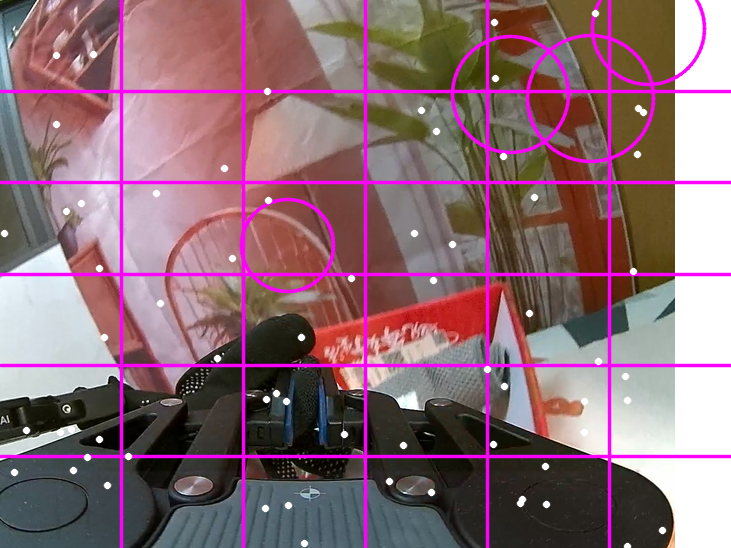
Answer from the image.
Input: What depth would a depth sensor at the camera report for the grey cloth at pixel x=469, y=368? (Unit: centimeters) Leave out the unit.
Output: 24.5
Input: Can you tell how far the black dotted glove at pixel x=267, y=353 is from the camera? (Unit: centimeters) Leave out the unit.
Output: 13.1
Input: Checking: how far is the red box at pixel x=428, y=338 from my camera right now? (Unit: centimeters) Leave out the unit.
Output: 38.1
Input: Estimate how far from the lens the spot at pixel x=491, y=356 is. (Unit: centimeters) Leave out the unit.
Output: 25.3
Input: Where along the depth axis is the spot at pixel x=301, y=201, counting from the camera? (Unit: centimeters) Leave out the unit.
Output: 63.1
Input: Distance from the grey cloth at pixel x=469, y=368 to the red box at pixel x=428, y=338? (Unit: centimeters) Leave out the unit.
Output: 13.7
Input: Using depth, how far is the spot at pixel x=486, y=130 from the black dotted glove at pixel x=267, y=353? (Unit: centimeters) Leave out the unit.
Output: 51.5
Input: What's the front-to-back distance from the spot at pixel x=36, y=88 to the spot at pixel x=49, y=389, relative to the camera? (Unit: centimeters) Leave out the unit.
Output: 21.2
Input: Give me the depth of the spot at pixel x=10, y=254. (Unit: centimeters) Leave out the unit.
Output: 97.2
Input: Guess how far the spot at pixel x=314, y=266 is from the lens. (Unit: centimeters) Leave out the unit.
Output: 66.6
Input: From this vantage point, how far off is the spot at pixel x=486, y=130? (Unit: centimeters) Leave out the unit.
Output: 50.7
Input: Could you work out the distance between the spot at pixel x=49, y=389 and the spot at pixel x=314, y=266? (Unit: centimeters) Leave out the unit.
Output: 100.3
